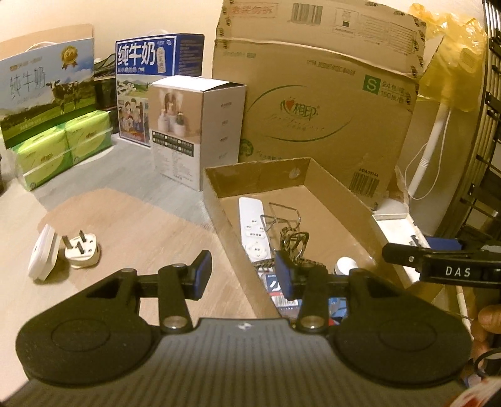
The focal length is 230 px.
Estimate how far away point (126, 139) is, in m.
0.566
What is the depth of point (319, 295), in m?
0.075
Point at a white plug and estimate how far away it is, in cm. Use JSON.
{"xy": [82, 250], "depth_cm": 24.3}
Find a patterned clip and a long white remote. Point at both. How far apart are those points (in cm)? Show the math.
Patterned clip: pixel (294, 242), depth ≈ 29.8 cm
Long white remote: pixel (253, 231), depth ≈ 32.1 cm
Gap across the image ≈ 5.4 cm
Depth gap = 32.1 − 29.8 = 2.3 cm
Total distance = √(gap across the image² + depth gap²) = √(5.4² + 2.3²) = 5.9 cm
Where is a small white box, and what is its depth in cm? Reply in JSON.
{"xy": [199, 131], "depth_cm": 35.1}
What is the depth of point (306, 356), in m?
0.047
